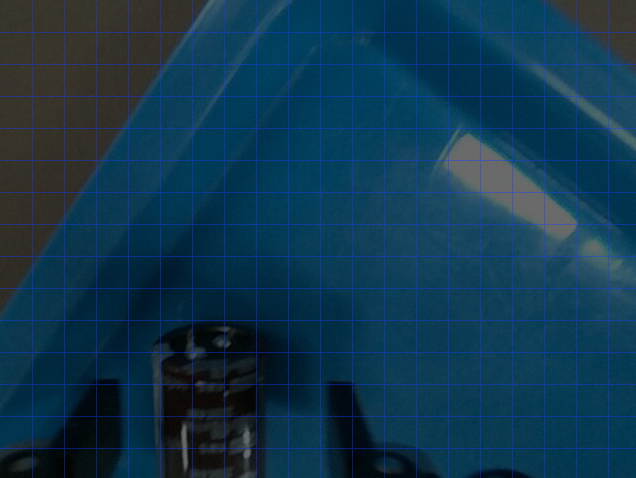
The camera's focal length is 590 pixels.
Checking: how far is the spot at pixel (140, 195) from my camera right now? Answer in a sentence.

The depth is 0.125 metres.

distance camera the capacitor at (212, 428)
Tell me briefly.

0.138 metres or so.

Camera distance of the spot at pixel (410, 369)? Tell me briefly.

Estimated at 0.169 metres.

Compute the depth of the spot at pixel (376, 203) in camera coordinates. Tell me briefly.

Roughly 0.156 metres.

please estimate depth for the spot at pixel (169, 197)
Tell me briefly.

Depth: 0.133 metres.

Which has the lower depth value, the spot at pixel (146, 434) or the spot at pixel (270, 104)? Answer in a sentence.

I'd say the spot at pixel (270, 104).

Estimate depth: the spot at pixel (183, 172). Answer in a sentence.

I'd estimate 0.131 metres.

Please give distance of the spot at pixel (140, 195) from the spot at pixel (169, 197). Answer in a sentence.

It comes to 0.010 metres.

